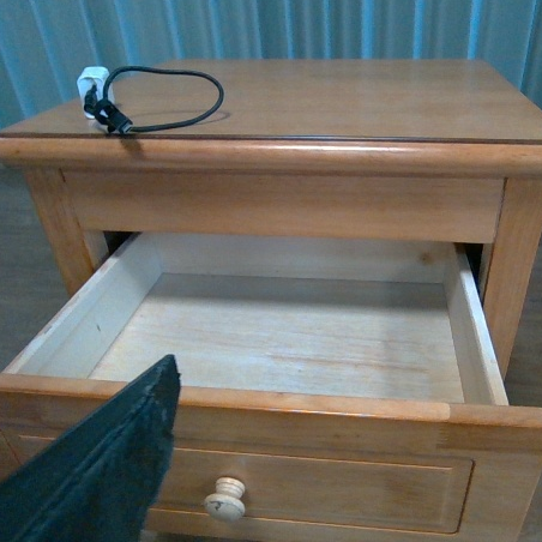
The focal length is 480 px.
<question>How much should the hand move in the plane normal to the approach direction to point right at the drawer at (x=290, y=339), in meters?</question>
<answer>Left by 0.044 m, down by 0.227 m.</answer>
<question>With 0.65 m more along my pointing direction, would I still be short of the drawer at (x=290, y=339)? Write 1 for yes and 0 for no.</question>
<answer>0</answer>
